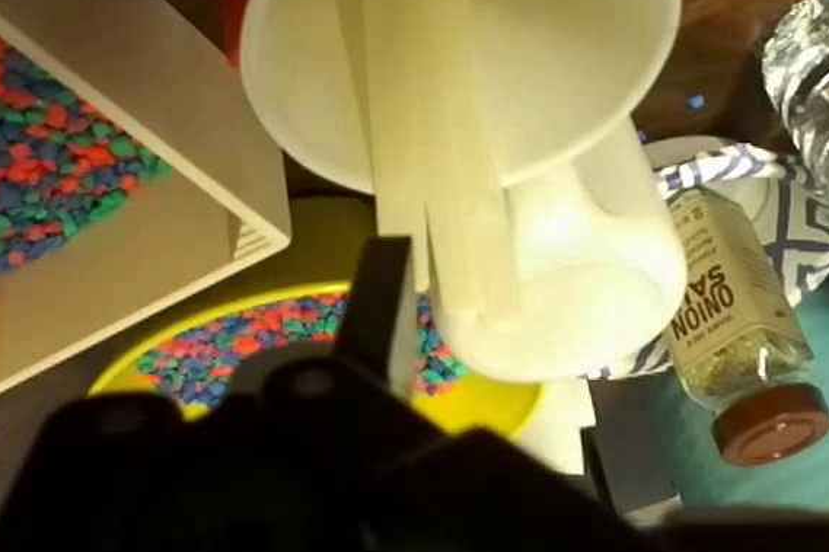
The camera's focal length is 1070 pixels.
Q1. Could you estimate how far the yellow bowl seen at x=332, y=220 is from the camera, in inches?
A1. approx. 15.0 in

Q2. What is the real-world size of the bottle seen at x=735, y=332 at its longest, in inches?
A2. approx. 4.2 in

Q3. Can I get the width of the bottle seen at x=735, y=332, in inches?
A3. approx. 1.9 in

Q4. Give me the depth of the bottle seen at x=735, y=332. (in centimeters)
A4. approx. 40.3 cm

